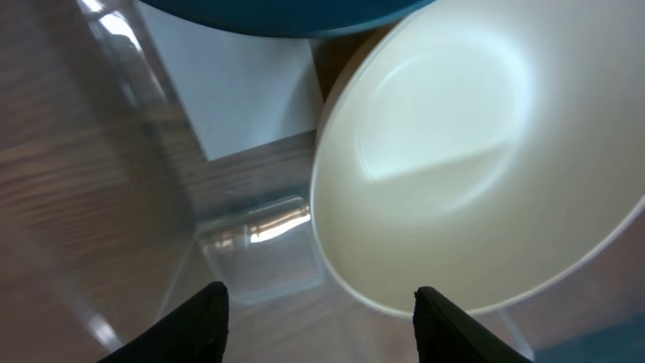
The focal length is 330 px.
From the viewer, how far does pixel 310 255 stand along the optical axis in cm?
23.5

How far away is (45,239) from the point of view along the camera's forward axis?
19.4cm

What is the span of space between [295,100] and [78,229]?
15.2cm

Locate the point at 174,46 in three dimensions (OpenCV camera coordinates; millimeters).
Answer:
(-71, -64, 154)

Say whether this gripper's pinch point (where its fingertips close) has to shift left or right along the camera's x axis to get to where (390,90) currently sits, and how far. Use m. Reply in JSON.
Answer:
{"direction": "right", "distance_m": 0.038}

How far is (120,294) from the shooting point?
223 mm

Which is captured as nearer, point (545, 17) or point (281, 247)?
point (545, 17)

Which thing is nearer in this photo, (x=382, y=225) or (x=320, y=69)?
(x=320, y=69)

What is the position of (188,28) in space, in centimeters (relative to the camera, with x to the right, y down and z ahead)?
(-6.3, -7.2, 15.1)

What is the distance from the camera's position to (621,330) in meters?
0.36

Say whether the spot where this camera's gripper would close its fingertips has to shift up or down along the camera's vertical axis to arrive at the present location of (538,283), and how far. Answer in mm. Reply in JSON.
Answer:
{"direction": "down", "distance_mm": 23}

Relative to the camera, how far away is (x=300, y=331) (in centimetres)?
27.4

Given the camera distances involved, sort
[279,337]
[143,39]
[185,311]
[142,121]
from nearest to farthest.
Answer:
[185,311] → [143,39] → [142,121] → [279,337]

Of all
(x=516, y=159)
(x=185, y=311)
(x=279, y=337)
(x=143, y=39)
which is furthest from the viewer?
(x=279, y=337)

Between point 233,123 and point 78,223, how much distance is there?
11.3 centimetres

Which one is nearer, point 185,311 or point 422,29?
point 185,311

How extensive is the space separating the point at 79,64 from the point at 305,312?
0.718 ft

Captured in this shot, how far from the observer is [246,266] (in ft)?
0.75

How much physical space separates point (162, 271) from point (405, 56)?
204mm

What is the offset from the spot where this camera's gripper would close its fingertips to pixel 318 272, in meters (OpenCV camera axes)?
(-0.003, 0.033, 0.149)

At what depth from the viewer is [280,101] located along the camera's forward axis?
0.17 meters

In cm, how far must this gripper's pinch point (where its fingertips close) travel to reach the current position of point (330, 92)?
11.6

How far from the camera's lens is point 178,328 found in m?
0.07

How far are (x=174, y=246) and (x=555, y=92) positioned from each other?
0.25 meters

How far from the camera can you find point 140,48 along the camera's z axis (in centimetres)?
15.3

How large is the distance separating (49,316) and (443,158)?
0.29m

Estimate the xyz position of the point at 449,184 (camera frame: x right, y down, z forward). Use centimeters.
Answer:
(8.6, 0.1, 22.3)
